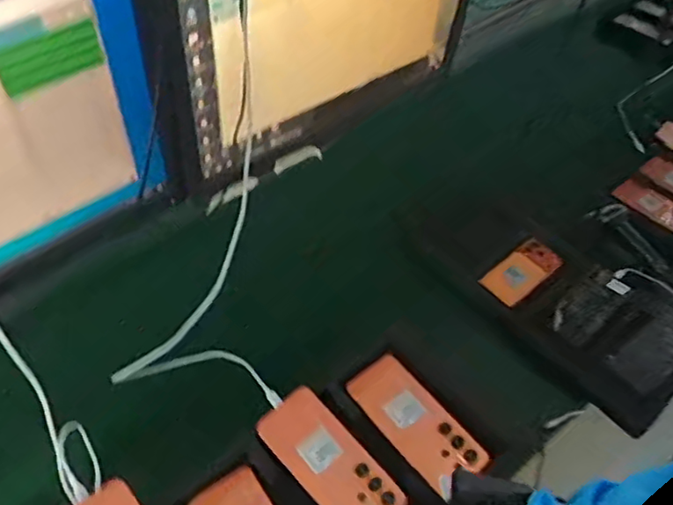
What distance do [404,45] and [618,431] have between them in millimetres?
626

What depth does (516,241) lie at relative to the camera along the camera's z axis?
103.9cm

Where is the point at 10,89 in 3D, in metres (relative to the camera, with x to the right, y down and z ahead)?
(-0.225, -0.112, 0.403)

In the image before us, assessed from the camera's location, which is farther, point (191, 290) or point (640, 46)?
point (640, 46)

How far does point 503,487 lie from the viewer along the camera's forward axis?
532mm

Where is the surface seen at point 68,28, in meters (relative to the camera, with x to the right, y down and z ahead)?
(-0.178, -0.148, 0.388)

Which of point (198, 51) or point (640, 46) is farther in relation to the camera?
point (640, 46)

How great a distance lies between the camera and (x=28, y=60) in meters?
0.392

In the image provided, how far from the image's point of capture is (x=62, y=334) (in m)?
0.654

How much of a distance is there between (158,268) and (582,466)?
667mm

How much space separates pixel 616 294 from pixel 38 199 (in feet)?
2.725

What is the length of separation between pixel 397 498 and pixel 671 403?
480 millimetres

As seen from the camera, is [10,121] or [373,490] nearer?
[10,121]

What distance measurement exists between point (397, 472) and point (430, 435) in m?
0.057

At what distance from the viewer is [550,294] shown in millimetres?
963

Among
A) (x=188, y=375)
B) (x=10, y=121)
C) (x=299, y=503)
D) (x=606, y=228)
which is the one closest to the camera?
(x=10, y=121)

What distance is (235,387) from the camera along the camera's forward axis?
2.256ft

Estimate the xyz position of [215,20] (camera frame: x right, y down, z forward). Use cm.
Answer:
(-9.7, -18.5, 47.1)

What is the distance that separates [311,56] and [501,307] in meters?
0.540

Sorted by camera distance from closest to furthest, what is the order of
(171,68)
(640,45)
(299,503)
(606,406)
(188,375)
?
1. (171,68)
2. (299,503)
3. (188,375)
4. (606,406)
5. (640,45)

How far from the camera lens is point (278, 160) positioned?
0.634 m

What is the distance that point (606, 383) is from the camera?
0.909 metres

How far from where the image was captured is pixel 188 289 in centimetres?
66.4
